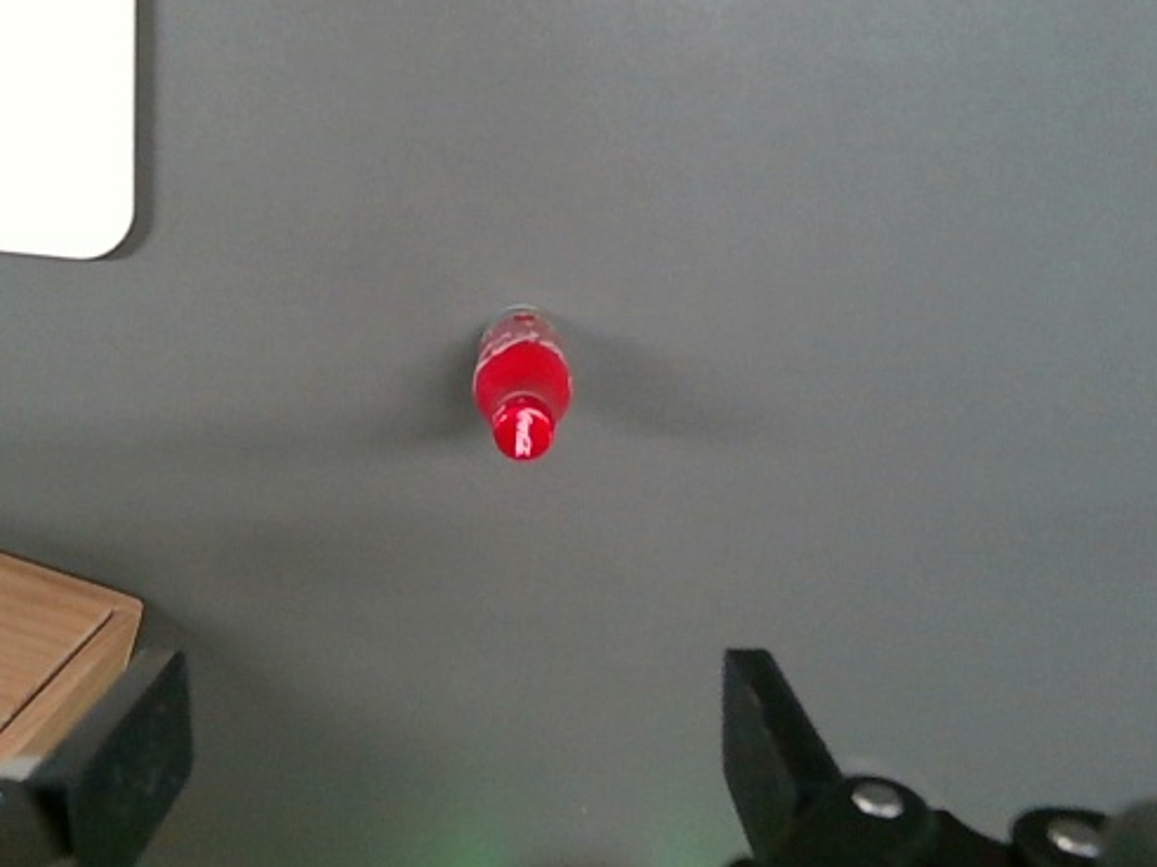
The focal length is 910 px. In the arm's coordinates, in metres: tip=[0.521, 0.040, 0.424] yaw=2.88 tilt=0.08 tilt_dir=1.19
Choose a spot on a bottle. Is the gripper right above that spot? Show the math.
Bottle: pixel (521, 382)
Where the gripper would land: (496, 296)
Offset right in the image ~ 0.014 m
Offset up in the image ~ -0.020 m
Image right, in the arm's axes = (cos(yaw), sin(yaw)) = (cos(2.88), sin(2.88)) = (-0.966, 0.259)
Image up, in the arm's axes = (-sin(yaw), cos(yaw)) = (-0.259, -0.966)
Move = offset right * image right + offset up * image up = 0.014 * (-0.966, 0.259) + (-0.020) * (-0.259, -0.966) = (-0.008, 0.023) m
Target = tip + move = (0.521, 0.040) + (-0.008, 0.023) = (0.513, 0.063) m
Length of the move = sqrt((-0.008)**2 + 0.023**2) = 0.024 m
Lined up (within 0.02 m)? 0.024 >= 0.02, so no
